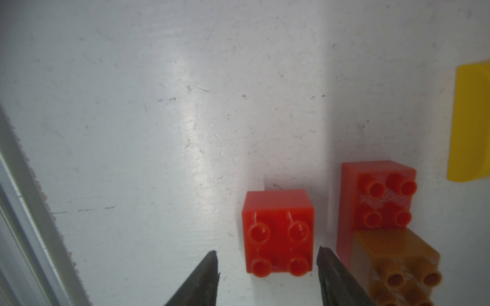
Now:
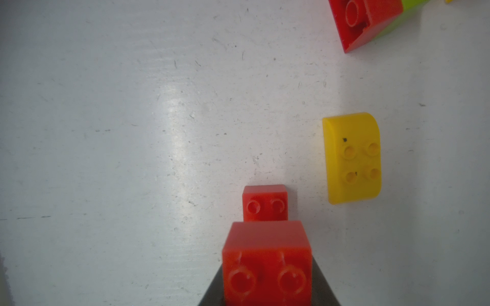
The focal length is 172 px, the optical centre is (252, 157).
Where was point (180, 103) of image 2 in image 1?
[277, 63]
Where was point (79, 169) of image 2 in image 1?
[155, 153]
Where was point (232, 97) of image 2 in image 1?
[347, 50]
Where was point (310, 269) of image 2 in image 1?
on the gripper
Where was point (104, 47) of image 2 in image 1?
out of view
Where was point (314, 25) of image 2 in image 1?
out of view
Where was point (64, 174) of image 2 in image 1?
[139, 159]
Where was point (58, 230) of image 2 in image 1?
[136, 222]
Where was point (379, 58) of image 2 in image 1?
out of view
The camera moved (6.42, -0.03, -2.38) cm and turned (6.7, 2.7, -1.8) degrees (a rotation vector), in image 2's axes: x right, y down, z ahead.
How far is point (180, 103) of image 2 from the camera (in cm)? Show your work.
Match in image 1: (277, 63)
Lens distortion: small, but non-square pixels can throw off triangulation
Depth ≈ 12.6 cm
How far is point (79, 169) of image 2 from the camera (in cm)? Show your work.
Match in image 1: (155, 153)
Lens distortion: small
Without the rotation = (155, 153) rotated by (-6.7, -2.7, 1.8) degrees = (144, 170)
Shift in x = 144 − 79 = 65 px
Pixels from centre = 144 − 252 = -108 px
Depth = (focal length × move right − pixels from centre × move ahead) / shift = (172 × 6.42 − (-108) × (-2.38)) / 65 = (1104.24 − 257.04) / 65 = 847.2 / 65 = 13.0 cm
